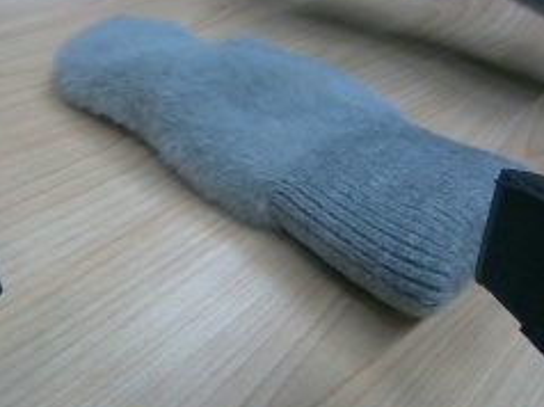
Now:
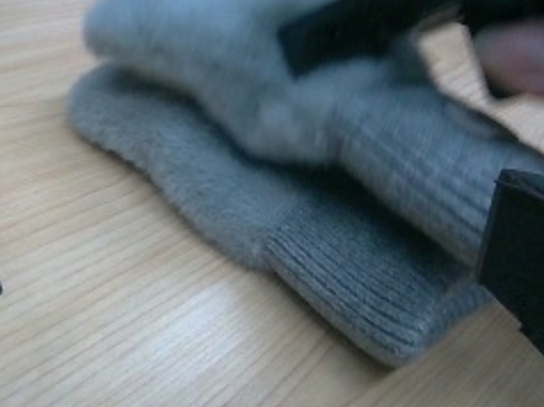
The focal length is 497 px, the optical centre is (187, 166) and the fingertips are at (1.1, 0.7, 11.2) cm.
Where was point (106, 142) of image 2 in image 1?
[95, 106]
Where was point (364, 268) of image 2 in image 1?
[381, 213]
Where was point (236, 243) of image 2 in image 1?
[240, 201]
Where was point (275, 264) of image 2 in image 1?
[283, 219]
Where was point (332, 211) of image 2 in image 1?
[342, 158]
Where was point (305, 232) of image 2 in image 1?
[313, 182]
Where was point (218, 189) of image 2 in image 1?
[218, 145]
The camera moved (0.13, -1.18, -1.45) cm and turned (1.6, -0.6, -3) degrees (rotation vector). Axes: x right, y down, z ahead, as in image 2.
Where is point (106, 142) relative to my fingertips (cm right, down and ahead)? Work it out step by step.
Match in image 1: (95, 106)
Lens distortion: small
With the camera's turn undone = (95, 106) rotated by (-1.6, 0.6, 3) degrees = (104, 116)
Shift in y = 116 - 142 = -26 px
Pixels from centre = 116 - 166 = -50 px
Depth = (focal length · move down - pixels from centre · move ahead) / shift = (497 · (-1.18) - (-50) · (-1.45)) / (-26) = (-586.46 - 72.5) / (-26) = -658.96 / (-26) = 25.3 cm
Right of the camera = (x - centre x) · depth / focal length = (106 - 187) · 25.3 / 497 = -4.1 cm
Down from the camera = (y - centre y) · depth / focal length = (142 - 166) · 25.3 / 497 = -1.2 cm
Offset = (right, down, depth) - fingertips = (-4.1, -1.2, 25.3) - (1.1, 0.7, 11.2) = (-5.2, -1.9, 14.1) cm
Between the fingers? no
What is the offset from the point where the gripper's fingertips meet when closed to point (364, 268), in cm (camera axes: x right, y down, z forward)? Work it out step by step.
Match in image 1: (381, 213)
Lens distortion: small
With the camera's turn undone = (381, 213) rotated by (-1.6, 0.6, 3) degrees = (385, 238)
Shift in y = 238 - 268 = -30 px
Pixels from centre = 238 - 166 = 72 px
Depth = (focal length · move down - pixels from centre · move ahead) / shift = (497 · (-1.18) - 72 · (-1.45)) / (-30) = (-586.46 - (-104.4)) / (-30) = -482.06 / (-30) = 16.1 cm
Right of the camera = (x - centre x) · depth / focal length = (364 - 187) · 16.1 / 497 = 5.7 cm
Down from the camera = (y - centre y) · depth / focal length = (268 - 166) · 16.1 / 497 = 3.3 cm
Offset = (right, down, depth) - fingertips = (5.7, 3.3, 16.1) - (1.1, 0.7, 11.2) = (4.6, 2.6, 4.9) cm
Between the fingers? no
